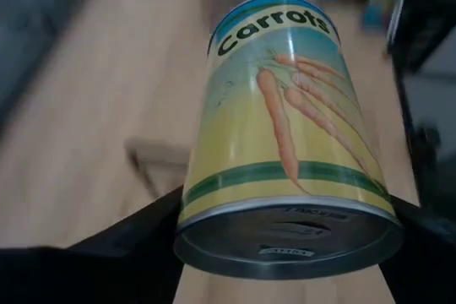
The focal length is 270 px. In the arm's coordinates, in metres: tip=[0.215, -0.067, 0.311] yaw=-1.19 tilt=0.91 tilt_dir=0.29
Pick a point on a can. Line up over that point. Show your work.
Can: pixel (287, 216)
Spot straight below the gripper: (283, 202)
Offset right in the image ≈ -0.007 m
Offset up in the image ≈ -0.019 m
Image right, in the arm's axes = (cos(yaw), sin(yaw)) = (cos(-1.19), sin(-1.19)) = (0.372, -0.928)
Image up, in the arm's axes = (-sin(yaw), cos(yaw)) = (0.928, 0.372)
Move = offset right × image right + offset up × image up = -0.007 × (0.372, -0.928) + (-0.019) × (0.928, 0.372) = (-0.020, -0.001) m
New position = tip + move = (0.215, -0.067) + (-0.020, -0.001) = (0.195, -0.068) m
Length of the move = √((-0.020)² + (-0.001)²) = 0.02002 m
Lined up before the move (within 0.02 m)? 0.02002 ≥ 0.02, so no
